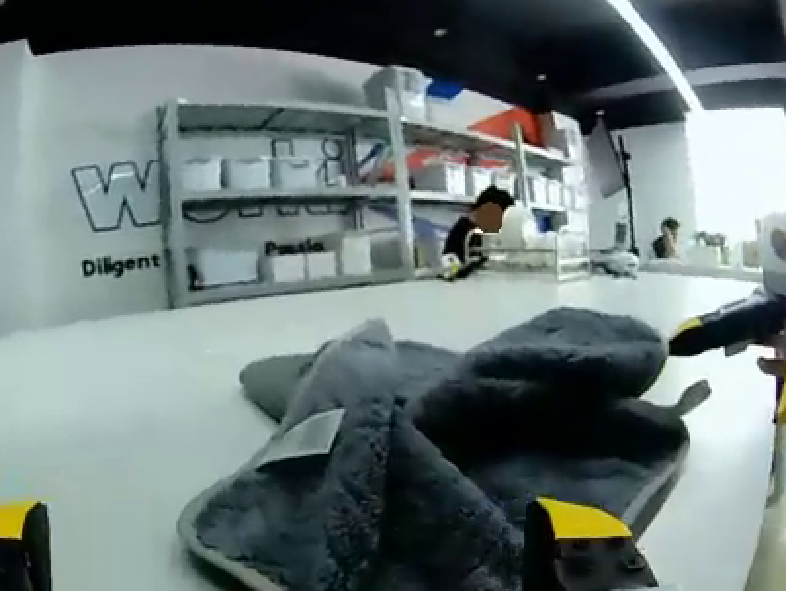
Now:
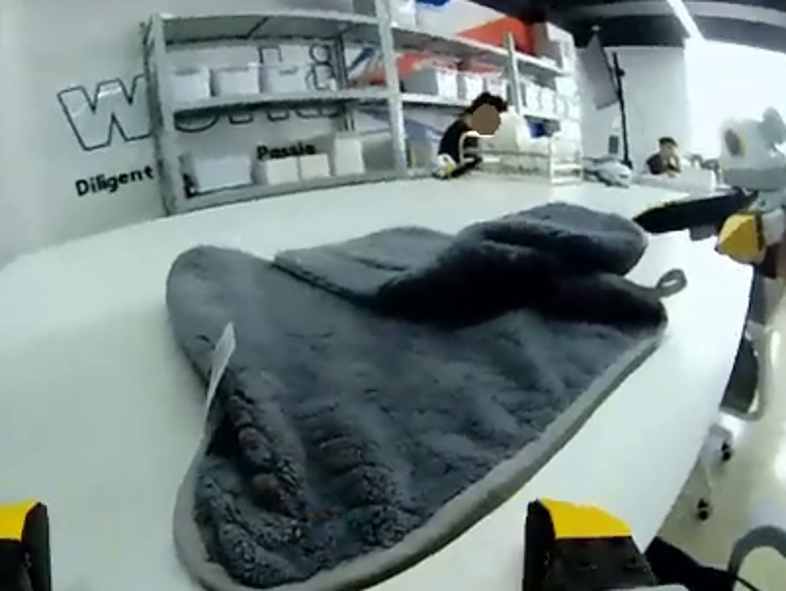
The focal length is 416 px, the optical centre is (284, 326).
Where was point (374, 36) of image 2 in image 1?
[384, 131]
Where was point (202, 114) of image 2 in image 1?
[212, 205]
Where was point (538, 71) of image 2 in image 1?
[546, 163]
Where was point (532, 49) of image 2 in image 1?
[540, 140]
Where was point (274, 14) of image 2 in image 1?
[288, 106]
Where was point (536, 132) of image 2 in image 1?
[543, 226]
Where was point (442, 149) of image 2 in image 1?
[448, 248]
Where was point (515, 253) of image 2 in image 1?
[518, 390]
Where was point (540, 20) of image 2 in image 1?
[547, 109]
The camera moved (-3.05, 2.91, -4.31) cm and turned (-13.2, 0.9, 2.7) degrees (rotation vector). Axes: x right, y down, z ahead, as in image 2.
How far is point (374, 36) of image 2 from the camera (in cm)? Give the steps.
Match in image 1: (384, 131)
Lens distortion: too large to triangulate
Estimated depth ≈ 255.4 cm
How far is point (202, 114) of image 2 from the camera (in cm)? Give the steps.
Match in image 1: (212, 205)
Lens distortion: too large to triangulate
Estimated depth ≈ 250.3 cm
